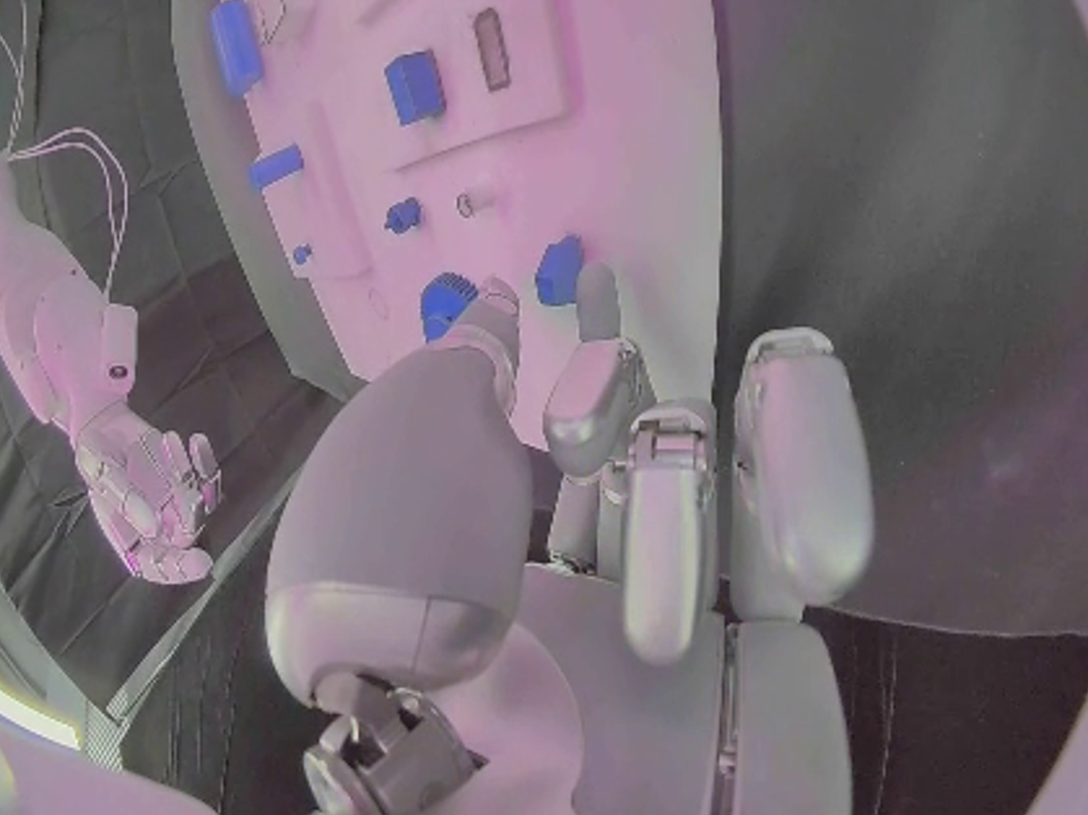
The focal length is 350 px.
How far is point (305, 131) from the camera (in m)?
0.185
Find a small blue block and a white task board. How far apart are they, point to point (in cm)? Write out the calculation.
Small blue block: at (416, 94), depth ≈ 12.0 cm
White task board: at (585, 151), depth ≈ 12.0 cm
Difference across the image ≈ 6.9 cm
Depth difference = 12.0 - 12.0 = 0.0 cm
Distance = √(difference across the image² + depth difference²) = √(6.9² + 0.0²) = 6.9 cm
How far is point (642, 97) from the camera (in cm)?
10.0
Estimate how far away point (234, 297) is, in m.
0.841
